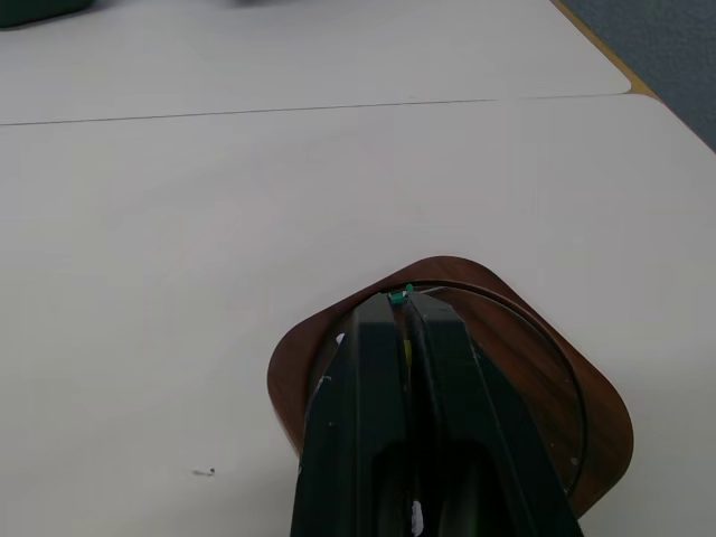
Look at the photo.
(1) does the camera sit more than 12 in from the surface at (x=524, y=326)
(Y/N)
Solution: N
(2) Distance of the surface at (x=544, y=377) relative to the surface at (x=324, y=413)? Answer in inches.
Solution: I get 4 in.
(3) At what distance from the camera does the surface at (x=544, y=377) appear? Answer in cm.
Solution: Its depth is about 14 cm.
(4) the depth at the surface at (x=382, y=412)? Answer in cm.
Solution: The surface at (x=382, y=412) sits about 6 cm away.
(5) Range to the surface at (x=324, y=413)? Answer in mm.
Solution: Looks like 64 mm.
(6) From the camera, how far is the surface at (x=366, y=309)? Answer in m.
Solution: It's about 0.08 m away.
